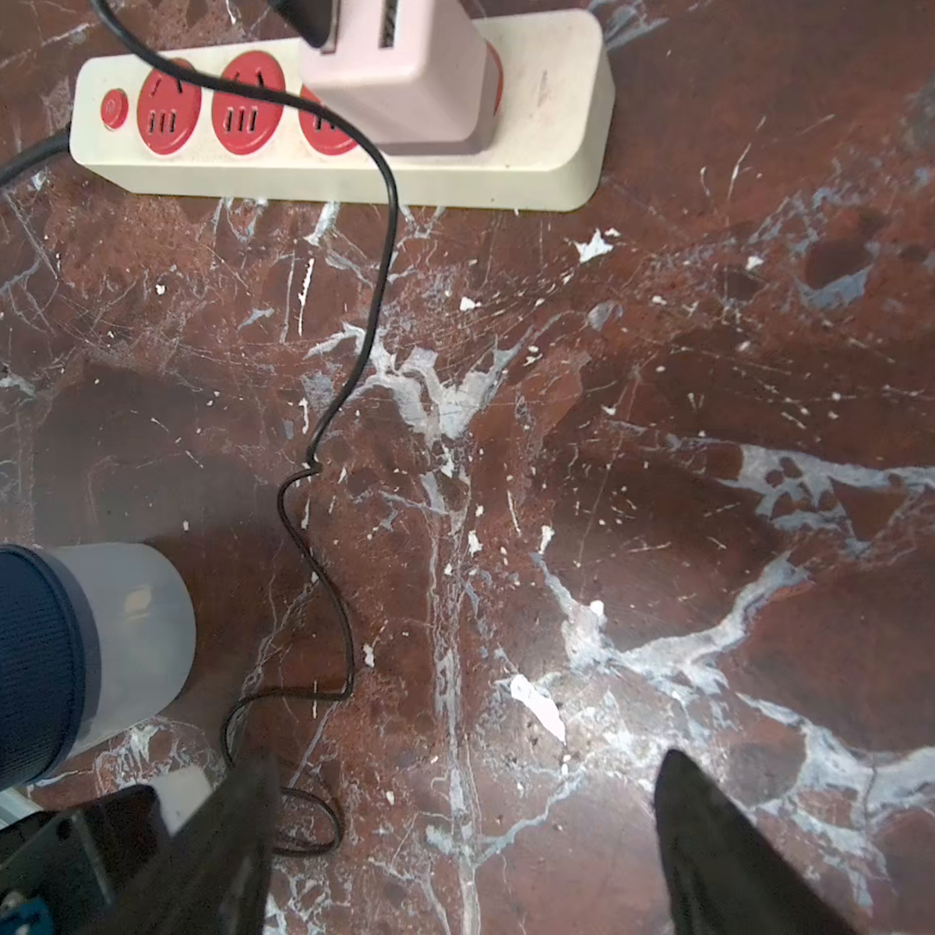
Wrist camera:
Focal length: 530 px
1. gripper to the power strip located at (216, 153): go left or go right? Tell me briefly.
Going by the photo, left.
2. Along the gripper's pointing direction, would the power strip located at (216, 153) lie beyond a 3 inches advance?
yes
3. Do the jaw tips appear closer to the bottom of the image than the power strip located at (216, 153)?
Yes.
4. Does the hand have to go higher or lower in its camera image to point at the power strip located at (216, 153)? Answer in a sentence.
Head up to aim at the power strip located at (216, 153).
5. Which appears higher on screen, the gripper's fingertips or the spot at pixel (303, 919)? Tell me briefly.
The gripper's fingertips are higher in the photo.
